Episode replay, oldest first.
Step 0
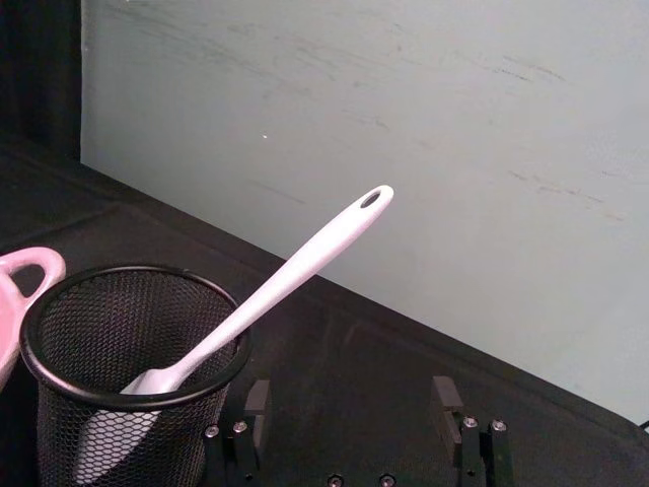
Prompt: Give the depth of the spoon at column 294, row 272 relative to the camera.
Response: 176 mm

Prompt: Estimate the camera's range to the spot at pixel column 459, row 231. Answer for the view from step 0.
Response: 677 mm

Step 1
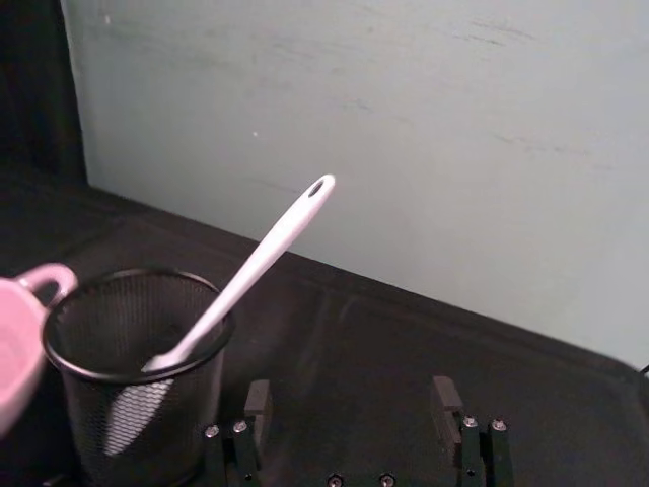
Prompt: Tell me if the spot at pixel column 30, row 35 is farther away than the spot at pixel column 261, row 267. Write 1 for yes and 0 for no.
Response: 1

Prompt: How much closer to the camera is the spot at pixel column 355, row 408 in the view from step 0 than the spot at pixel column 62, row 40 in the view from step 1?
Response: 447 mm

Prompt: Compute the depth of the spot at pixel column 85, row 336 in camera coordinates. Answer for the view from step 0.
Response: 189 mm

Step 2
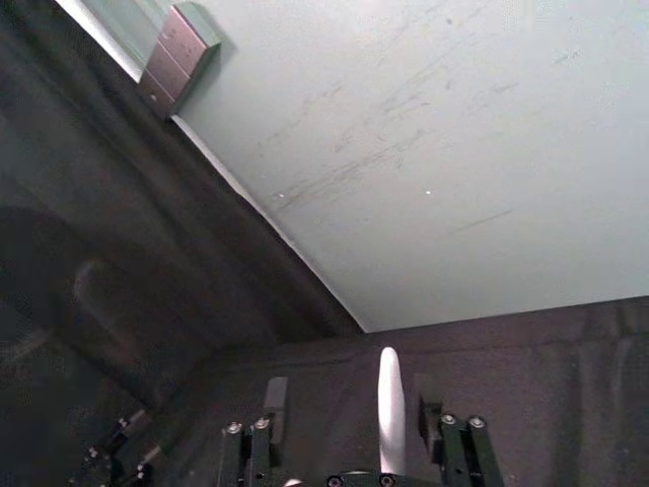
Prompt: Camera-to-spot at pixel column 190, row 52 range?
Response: 727 mm

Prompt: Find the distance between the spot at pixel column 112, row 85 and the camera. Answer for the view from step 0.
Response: 786 mm

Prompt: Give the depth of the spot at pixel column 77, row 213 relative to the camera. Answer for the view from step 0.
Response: 394 mm

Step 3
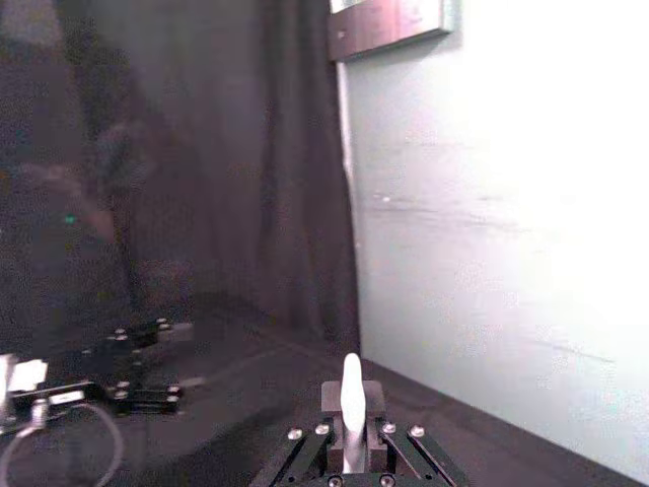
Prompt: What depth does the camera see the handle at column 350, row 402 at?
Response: 143 mm

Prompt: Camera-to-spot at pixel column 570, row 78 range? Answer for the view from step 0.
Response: 554 mm

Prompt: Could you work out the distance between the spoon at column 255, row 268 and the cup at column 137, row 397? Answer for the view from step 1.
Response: 79 mm

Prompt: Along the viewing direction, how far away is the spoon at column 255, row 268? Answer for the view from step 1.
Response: 206 mm

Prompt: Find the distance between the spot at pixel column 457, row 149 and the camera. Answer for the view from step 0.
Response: 631 mm

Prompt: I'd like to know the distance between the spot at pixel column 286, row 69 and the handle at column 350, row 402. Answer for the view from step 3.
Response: 802 mm

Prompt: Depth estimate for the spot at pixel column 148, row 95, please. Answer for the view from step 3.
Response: 728 mm

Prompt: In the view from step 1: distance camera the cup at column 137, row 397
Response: 177 mm

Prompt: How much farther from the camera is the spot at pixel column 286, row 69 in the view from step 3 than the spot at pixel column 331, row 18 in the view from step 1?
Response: 194 mm

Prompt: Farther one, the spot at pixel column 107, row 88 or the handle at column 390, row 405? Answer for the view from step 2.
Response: the spot at pixel column 107, row 88

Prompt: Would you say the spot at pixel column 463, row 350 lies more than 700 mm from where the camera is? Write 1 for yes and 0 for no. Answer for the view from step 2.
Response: 0

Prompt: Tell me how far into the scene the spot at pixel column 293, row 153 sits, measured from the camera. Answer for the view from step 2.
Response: 813 mm

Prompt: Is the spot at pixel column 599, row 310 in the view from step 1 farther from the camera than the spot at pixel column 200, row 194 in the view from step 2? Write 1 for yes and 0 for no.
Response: 0

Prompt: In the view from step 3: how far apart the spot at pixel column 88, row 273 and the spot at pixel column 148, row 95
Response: 349 mm

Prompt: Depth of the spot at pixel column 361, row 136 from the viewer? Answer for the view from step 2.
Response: 705 mm

